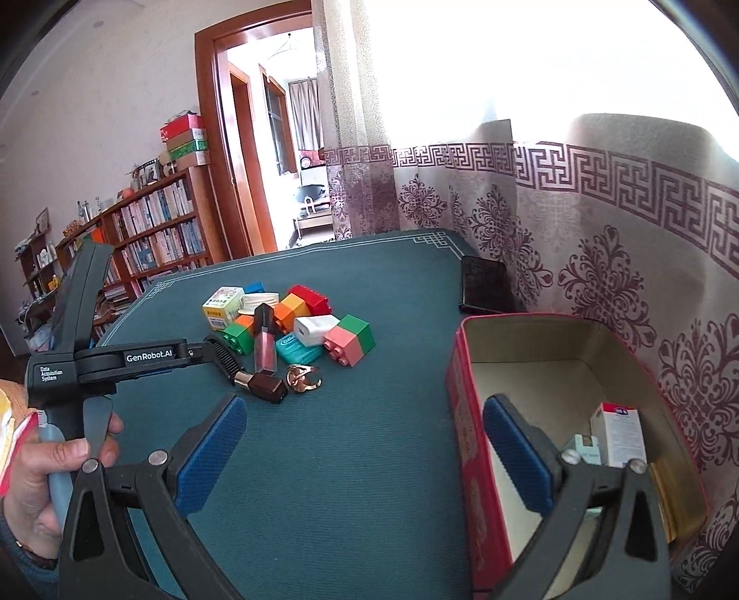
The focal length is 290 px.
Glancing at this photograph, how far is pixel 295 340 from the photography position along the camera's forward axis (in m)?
0.312

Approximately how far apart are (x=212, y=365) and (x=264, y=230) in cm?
255.1

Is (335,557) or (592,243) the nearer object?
(335,557)

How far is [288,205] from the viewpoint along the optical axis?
11.189ft

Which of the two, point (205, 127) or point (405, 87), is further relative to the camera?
point (205, 127)

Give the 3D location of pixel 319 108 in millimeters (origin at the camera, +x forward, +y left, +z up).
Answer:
(662, 134, 604)

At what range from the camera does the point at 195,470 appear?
0.205ft

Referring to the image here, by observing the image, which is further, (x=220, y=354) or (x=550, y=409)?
(x=220, y=354)

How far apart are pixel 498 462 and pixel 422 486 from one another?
60mm

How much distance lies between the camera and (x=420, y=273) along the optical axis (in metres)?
0.438

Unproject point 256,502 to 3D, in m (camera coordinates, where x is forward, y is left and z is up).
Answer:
(0.174, 0.085, -0.146)

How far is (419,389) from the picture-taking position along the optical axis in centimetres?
25.0

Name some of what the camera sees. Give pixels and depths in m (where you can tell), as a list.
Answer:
- pale green carton (587, 449): 0.142 m
- black phone (485, 284): 0.374 m
- white carton (621, 432)
- red tin box (467, 425): 0.169 m

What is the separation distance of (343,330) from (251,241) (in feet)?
5.334

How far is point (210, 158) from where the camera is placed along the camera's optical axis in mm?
1305

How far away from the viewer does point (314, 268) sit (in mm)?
508

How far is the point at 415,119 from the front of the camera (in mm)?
521

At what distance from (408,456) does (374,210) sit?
671mm
